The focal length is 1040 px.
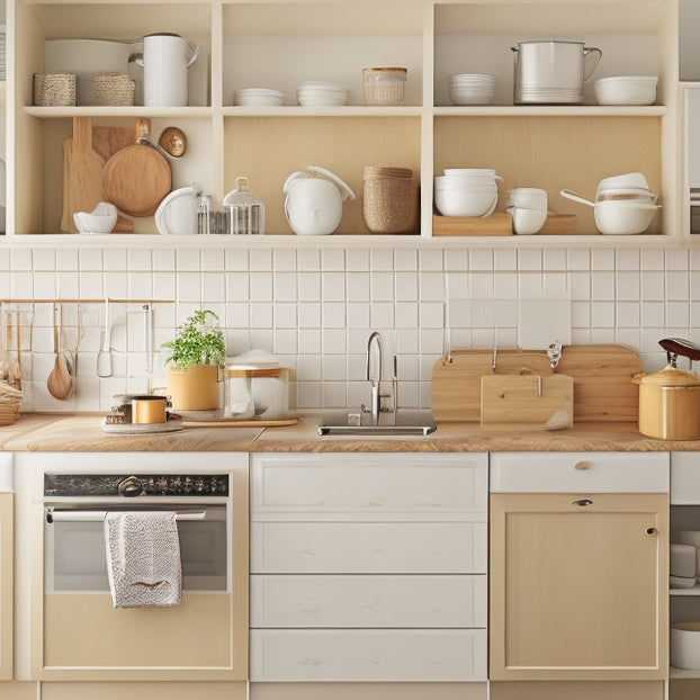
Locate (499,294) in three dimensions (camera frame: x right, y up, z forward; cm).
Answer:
(56, 21, 387)

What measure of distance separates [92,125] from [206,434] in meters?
1.29

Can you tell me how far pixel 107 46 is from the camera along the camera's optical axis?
384cm

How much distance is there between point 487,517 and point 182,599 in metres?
0.98

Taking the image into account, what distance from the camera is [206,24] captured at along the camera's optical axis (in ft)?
12.5

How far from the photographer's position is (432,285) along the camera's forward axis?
3886 mm

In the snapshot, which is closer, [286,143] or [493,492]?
[493,492]

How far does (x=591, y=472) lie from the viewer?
3.24 m

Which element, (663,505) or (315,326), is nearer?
(663,505)

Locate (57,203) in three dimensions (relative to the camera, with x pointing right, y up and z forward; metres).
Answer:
(-1.09, 0.55, 3.90)

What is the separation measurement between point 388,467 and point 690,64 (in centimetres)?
190

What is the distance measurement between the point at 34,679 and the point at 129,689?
11.7 inches

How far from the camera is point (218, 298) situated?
3.91 m

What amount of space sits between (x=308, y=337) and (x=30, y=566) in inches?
50.4

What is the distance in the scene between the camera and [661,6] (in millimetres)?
3641

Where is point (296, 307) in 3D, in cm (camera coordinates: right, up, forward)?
(-20, 16, 391)

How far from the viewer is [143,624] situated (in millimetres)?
3257

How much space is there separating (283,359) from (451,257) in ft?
2.43

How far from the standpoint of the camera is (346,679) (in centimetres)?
326

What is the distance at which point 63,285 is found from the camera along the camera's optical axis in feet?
12.9
